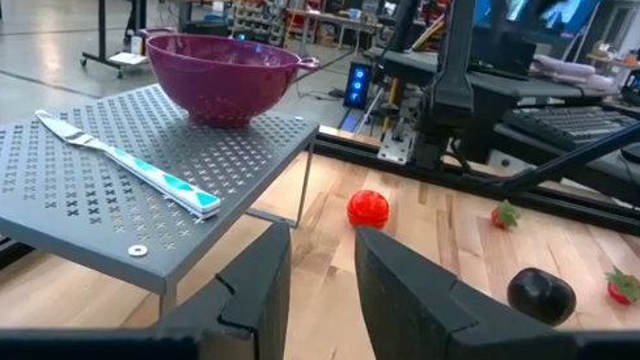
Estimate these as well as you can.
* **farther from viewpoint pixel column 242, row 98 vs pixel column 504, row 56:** Pixel column 504, row 56.
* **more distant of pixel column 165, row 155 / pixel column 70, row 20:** Pixel column 70, row 20.
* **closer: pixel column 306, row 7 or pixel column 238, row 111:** Pixel column 238, row 111.
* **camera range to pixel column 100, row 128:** 37 cm.
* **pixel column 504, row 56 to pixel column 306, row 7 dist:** 295 cm.
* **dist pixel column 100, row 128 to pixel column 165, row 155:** 8 cm.
